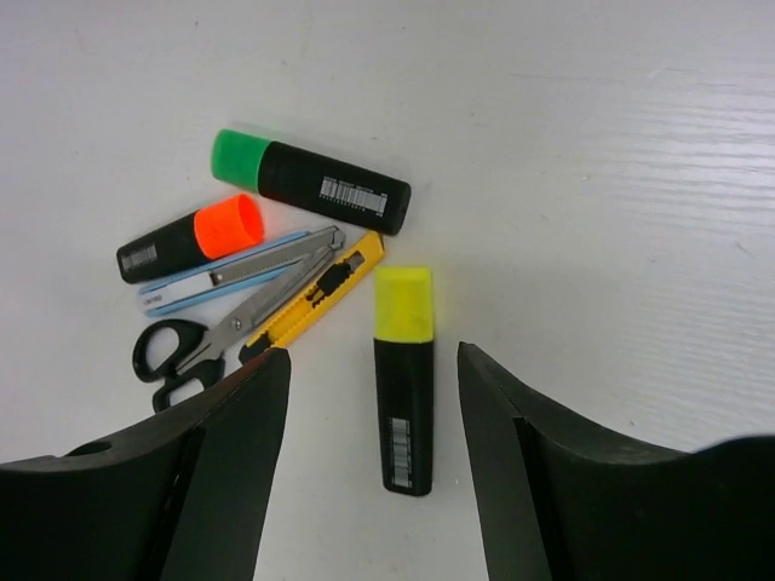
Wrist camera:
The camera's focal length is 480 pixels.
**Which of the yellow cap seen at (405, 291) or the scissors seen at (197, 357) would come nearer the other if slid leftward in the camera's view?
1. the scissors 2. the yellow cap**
2.

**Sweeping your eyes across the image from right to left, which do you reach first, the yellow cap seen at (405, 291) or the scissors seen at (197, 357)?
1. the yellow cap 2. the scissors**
1.

